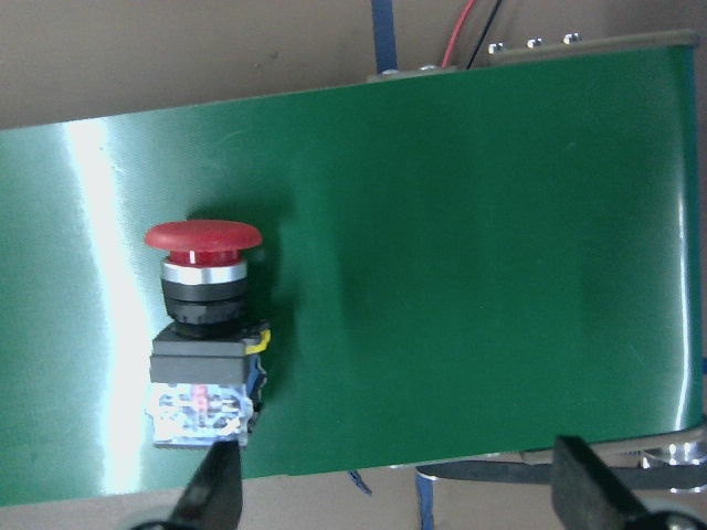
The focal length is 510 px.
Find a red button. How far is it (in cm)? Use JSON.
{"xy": [197, 242], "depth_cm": 17.0}
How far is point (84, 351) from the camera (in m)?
0.203
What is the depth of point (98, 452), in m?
0.207
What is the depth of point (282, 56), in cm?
25.3
